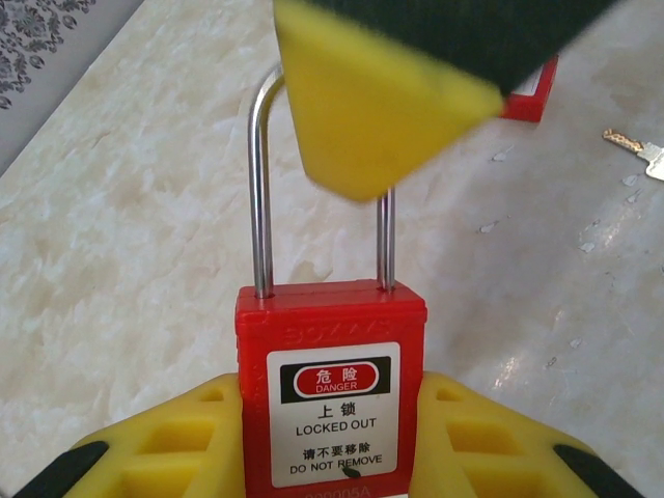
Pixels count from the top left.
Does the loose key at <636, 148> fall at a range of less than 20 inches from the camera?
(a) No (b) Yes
b
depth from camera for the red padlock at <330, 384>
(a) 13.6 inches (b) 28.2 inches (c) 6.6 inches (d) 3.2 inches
d
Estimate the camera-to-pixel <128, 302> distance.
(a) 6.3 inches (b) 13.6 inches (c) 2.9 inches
b
